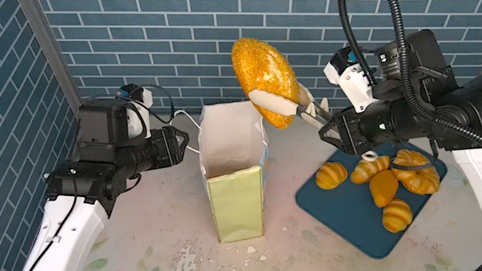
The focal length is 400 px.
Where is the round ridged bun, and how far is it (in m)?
(331, 176), 1.048 m
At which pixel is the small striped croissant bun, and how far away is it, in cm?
(398, 214), 97.8 cm
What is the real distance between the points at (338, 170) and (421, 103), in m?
0.631
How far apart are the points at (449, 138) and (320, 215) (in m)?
0.610
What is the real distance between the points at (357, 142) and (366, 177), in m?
0.525
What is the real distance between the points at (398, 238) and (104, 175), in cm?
72.0
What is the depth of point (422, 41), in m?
0.457
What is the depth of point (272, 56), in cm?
70.7
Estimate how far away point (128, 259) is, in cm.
94.3
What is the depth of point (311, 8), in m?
1.008
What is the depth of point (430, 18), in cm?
103.0
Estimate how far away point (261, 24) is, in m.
1.042
